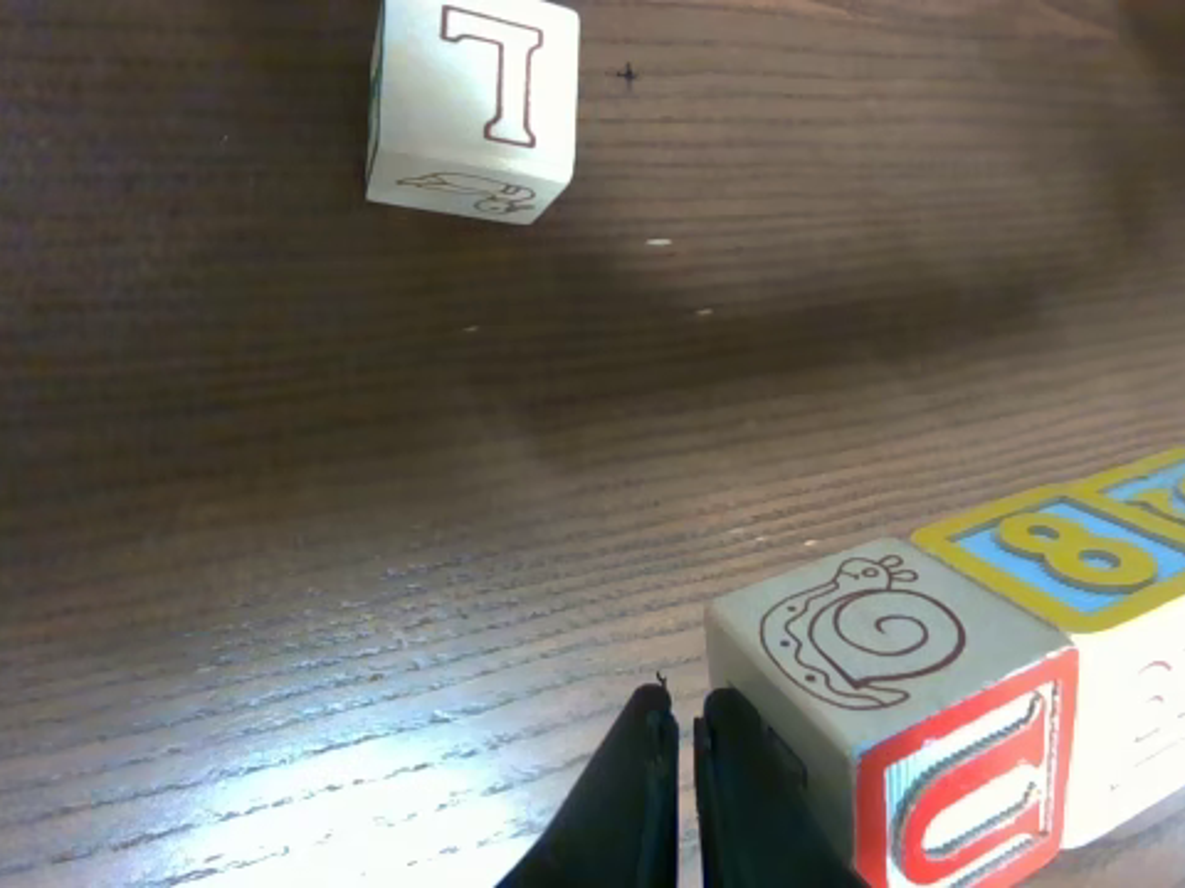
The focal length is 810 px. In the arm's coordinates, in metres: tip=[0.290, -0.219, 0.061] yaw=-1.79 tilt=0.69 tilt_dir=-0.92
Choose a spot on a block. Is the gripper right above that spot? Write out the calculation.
Block: at (477, 57)
Where the gripper would land: (681, 729)
Error right in the picture ≈ -0.017 m
Error up in the picture ≈ 0.096 m
Picture right, in the arm's axes = (cos(yaw), sin(yaw)) = (cos(-1.79), sin(-1.79)) = (-0.217, -0.976)
Picture up, in the arm's axes = (-sin(yaw), cos(yaw)) = (0.976, -0.217)
Move = error right · picture right + error up · picture up = -0.017 · (-0.217, -0.976) + 0.096 · (0.976, -0.217) = (0.097, -0.004) m
New position = tip + move = (0.290, -0.219) + (0.097, -0.004) = (0.387, -0.223) m
Length of the move = √(0.097² + (-0.004)²) = 0.097 m
Lined up (within 0.02 m)? 0.097 ≥ 0.02, so no
